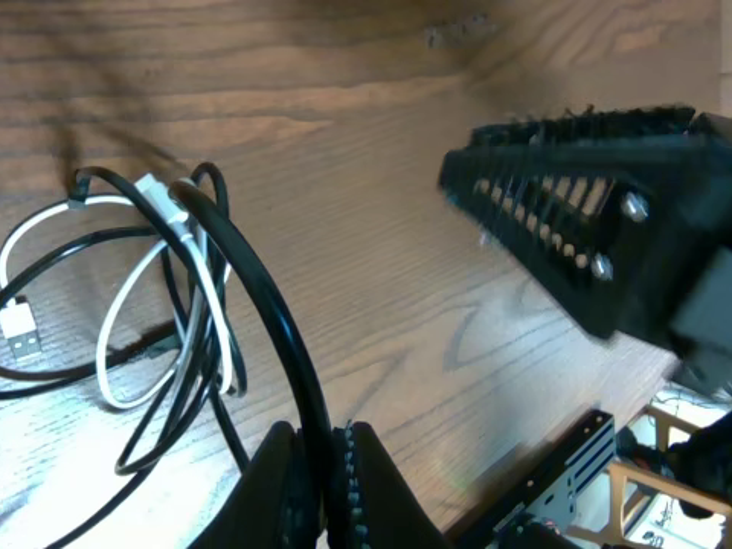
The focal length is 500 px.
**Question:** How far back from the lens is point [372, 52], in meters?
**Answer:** 0.337 m.

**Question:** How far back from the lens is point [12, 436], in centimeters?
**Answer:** 23.1 cm.

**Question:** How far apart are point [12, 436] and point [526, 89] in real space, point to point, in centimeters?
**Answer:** 45.4 cm.

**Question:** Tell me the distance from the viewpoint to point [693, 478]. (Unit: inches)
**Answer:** 64.0 in.

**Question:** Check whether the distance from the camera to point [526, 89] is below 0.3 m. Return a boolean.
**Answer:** False

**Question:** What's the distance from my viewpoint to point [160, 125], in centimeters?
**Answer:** 25.6 cm.

